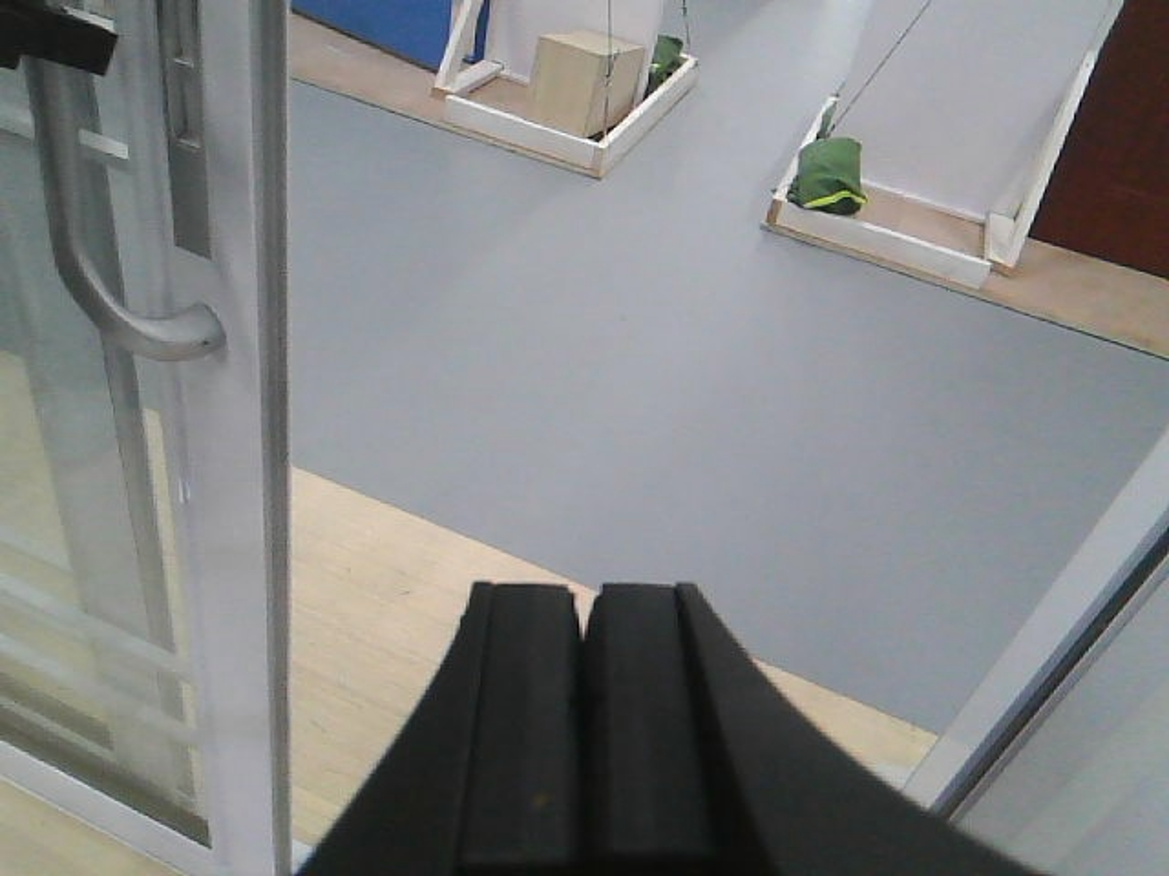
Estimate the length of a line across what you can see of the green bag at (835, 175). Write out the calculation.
Actual size ≈ 18.9 cm
Opposite edges: (797, 168), (861, 180)
Size in the image = √((861 − 797)² + (180 − 168)²) = 65 px
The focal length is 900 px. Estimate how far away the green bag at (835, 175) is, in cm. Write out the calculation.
Distance from the camera = focal length × actual size / size in the image = 900 × 18.9 / 65 = 261.7 cm
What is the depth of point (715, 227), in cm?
260.0
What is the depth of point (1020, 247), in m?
2.698
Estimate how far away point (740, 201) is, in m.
2.785
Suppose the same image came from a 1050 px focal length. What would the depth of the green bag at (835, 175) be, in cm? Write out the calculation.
Distance from the camera = focal length × actual size / size in the image = 1050 × 18.9 / 65 = 305.3 cm
